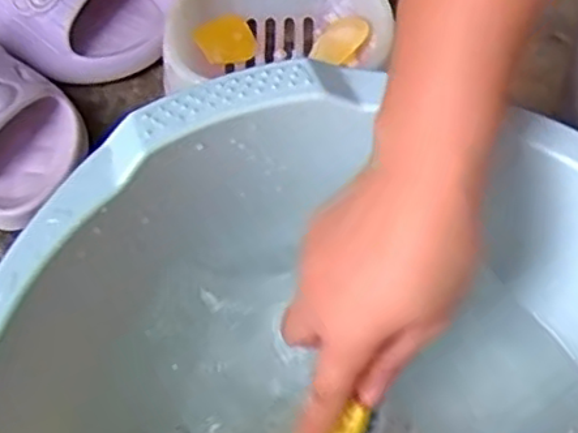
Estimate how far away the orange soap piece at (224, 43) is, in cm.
57.6
